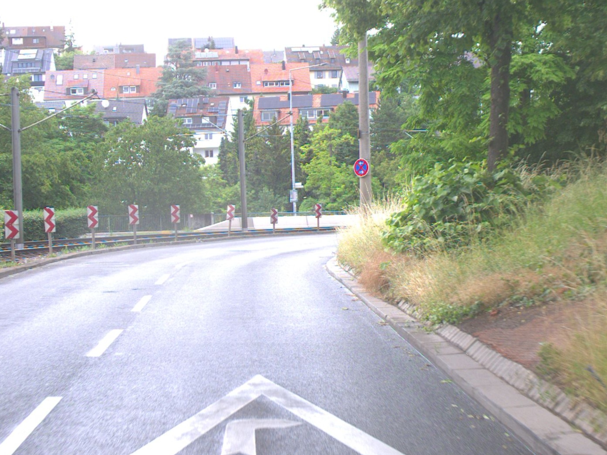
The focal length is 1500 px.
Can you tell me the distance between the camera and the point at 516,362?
1250 cm

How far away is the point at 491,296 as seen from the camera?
51.1 feet

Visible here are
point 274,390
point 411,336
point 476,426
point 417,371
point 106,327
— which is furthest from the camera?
point 106,327

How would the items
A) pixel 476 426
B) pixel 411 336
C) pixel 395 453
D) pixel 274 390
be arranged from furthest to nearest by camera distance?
pixel 411 336
pixel 274 390
pixel 476 426
pixel 395 453

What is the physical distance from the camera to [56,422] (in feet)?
34.5

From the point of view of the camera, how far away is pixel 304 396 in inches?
473

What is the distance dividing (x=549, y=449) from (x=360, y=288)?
53.6 feet

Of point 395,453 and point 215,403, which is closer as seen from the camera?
point 395,453

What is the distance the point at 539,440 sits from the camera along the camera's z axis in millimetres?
9292

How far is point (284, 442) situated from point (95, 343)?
283 inches

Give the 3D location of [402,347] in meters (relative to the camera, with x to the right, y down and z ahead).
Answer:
(1.06, 1.28, 16.23)

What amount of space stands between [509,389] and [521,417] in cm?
141

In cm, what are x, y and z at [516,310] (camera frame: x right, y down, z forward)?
(214, 83, 1513)

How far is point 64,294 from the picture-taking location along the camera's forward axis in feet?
81.9

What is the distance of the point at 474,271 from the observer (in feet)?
58.5

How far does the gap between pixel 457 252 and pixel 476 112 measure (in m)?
26.4

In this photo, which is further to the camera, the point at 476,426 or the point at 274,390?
the point at 274,390

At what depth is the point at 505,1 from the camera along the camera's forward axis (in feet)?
67.3

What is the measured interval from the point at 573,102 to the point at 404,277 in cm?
2664

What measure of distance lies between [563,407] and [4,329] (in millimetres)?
9767

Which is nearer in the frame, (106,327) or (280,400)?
(280,400)

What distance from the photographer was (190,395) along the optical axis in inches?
481

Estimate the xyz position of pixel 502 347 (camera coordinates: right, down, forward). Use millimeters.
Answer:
(1788, 1071, 13571)
